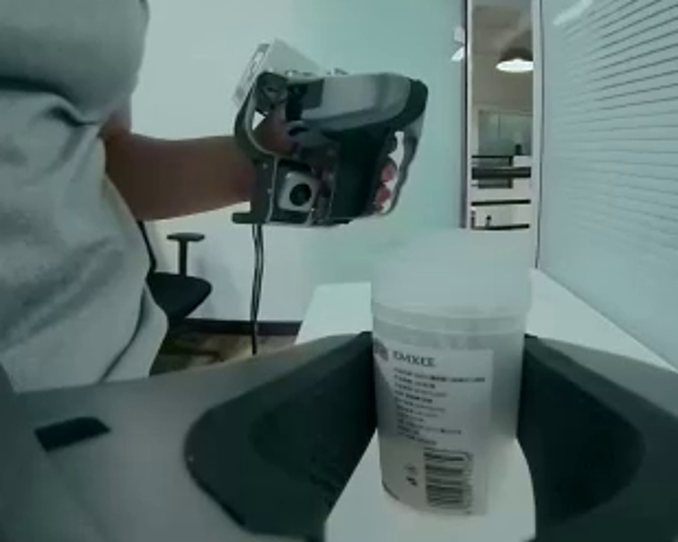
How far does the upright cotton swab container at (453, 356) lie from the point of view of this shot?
3.5 in
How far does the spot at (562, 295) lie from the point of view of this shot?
26.9 in
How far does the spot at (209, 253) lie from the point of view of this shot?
78.7 in
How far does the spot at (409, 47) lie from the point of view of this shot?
56.4 in
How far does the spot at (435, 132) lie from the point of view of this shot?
62.2 in
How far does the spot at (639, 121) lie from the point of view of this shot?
14.9 in
